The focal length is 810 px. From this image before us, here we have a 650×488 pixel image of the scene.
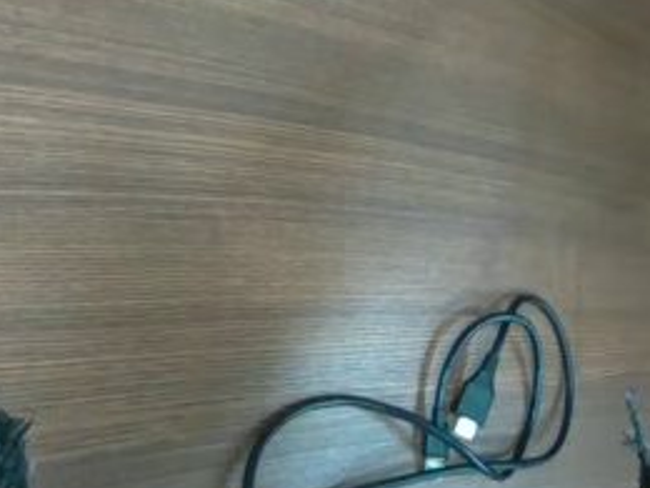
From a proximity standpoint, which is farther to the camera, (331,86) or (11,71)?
(331,86)

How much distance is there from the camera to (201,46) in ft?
1.276

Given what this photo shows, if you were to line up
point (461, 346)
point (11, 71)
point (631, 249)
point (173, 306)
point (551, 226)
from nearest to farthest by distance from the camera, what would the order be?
point (11, 71) → point (173, 306) → point (461, 346) → point (551, 226) → point (631, 249)

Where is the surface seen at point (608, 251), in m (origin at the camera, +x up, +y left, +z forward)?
(-0.005, -0.218, 0.620)

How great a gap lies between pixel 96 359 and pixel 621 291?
428 mm

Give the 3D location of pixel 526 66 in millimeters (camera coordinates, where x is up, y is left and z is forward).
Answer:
(125, -142, 560)

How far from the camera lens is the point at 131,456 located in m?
0.362

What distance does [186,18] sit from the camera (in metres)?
0.384

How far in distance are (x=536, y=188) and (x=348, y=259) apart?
0.184 meters

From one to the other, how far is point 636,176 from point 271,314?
0.379 m

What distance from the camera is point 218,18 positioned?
39.6 cm

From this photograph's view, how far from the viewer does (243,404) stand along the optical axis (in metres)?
0.400

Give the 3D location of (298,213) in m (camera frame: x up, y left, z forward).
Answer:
(0.016, 0.013, 0.425)

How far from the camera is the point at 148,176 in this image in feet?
1.213

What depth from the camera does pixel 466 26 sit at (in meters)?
0.520

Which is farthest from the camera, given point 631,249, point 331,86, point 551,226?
point 631,249

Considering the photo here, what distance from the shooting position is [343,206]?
445 mm

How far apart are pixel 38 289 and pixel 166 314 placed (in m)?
0.060

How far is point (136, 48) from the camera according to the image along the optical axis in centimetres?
36.7

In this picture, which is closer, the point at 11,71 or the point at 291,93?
the point at 11,71

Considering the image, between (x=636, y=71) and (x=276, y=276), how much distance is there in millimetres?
410

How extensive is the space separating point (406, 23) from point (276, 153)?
13.2 centimetres

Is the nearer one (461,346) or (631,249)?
(461,346)
